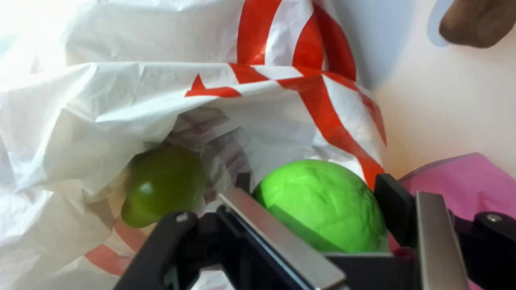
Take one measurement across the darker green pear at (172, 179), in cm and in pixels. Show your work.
True size ≈ 7.0 cm
Opposite edges: (125, 196), (203, 169)
Size in the image = √((203 - 125)² + (196 - 169)²) = 83 px
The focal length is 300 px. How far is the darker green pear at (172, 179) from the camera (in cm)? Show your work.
Distance from the camera = focal length × true size / size in the image = 300 × 7.0 / 83 = 25.3 cm
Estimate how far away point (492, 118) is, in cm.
26.7
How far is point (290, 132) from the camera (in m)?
0.225
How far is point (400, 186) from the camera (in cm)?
14.6
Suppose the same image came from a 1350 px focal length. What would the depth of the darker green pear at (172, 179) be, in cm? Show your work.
Distance from the camera = focal length × true size / size in the image = 1350 × 7.0 / 83 = 113.9 cm
